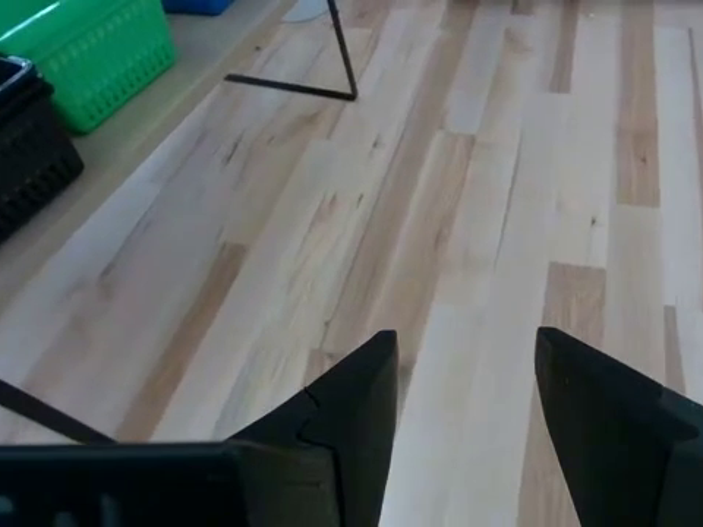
(1) Where does the green basket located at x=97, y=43 sit laterally compared with the fingertips (millimetres)? Return JSON. Positive means left.
Solution: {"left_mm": 209}
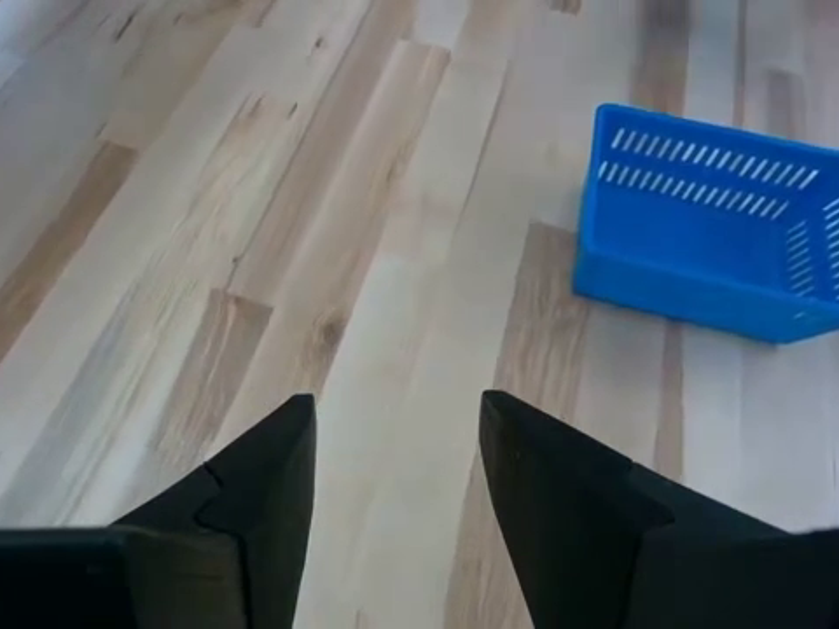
(2) Where does the blue basket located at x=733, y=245 sit laterally compared with the fingertips (millimetres)? Return JSON. Positive means left.
Solution: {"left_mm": -241}
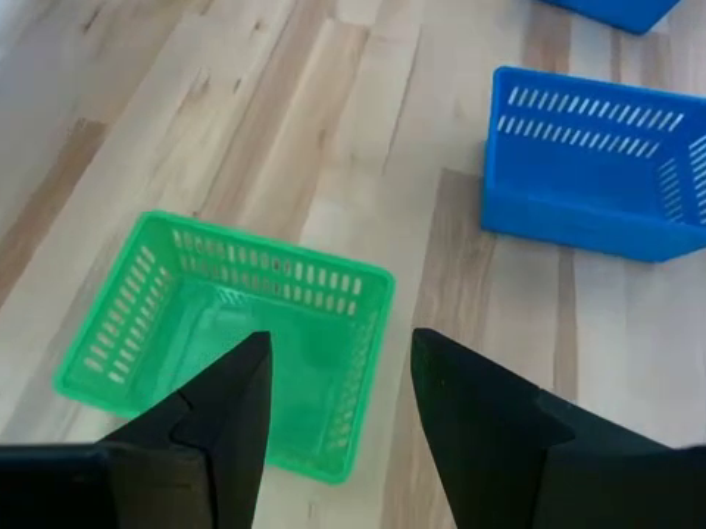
(3) Where does the blue basket located at x=614, y=181 sit laterally compared with the fingertips (millimetres)? Return JSON. Positive means left.
Solution: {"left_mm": -231}
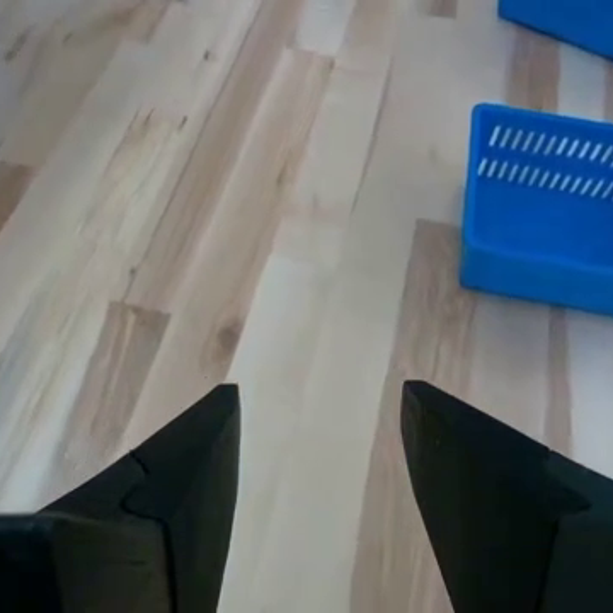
(4) Where does the blue basket located at x=607, y=227 sit laterally compared with the fingertips (millimetres)? Return JSON. Count left as positive.
Solution: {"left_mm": -219}
